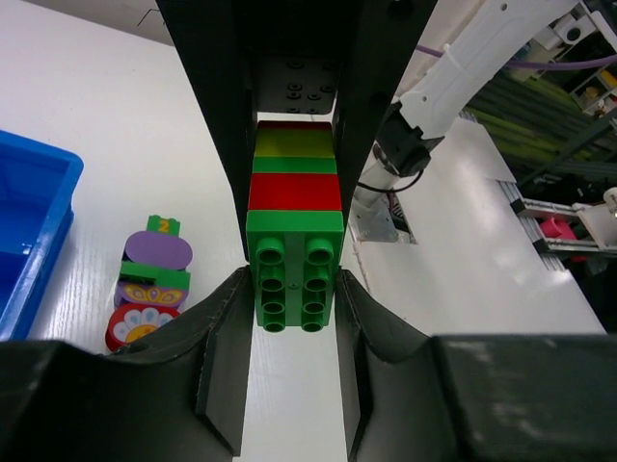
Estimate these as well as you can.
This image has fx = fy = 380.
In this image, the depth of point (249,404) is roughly 36.3 cm.
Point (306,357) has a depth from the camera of 42.0 cm.
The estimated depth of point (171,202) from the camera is 43.9 cm.
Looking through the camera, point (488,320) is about 61.0 cm away.
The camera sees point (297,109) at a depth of 19.0 cm.
